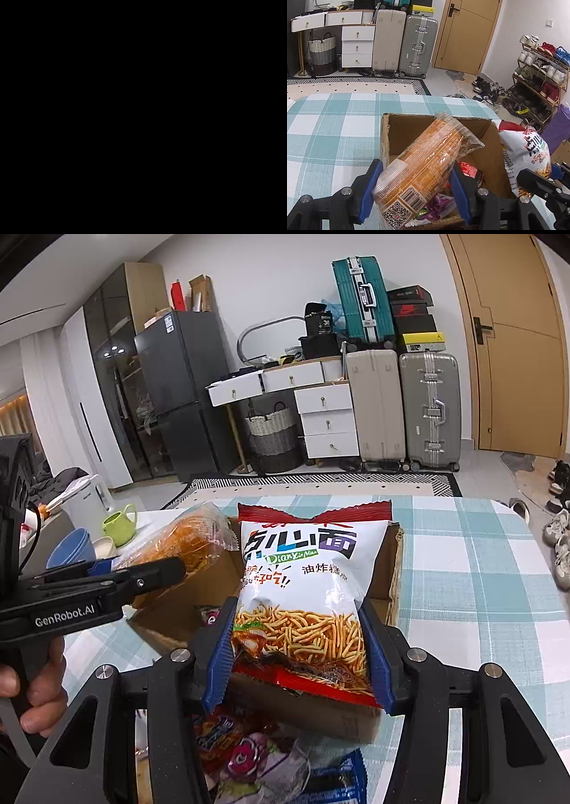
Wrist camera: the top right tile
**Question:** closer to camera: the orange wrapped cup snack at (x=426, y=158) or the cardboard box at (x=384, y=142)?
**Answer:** Closer: the orange wrapped cup snack

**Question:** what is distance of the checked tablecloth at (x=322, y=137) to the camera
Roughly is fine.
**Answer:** Depth: 29 cm.

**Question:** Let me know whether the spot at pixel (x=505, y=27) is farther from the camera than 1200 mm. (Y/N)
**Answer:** Y

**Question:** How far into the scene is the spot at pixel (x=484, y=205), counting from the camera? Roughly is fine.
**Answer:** It's 6 cm away.

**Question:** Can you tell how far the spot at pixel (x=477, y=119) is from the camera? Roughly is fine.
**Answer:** 28 cm.

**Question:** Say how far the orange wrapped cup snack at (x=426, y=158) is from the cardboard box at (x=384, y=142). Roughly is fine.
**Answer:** They're about 10 cm apart.

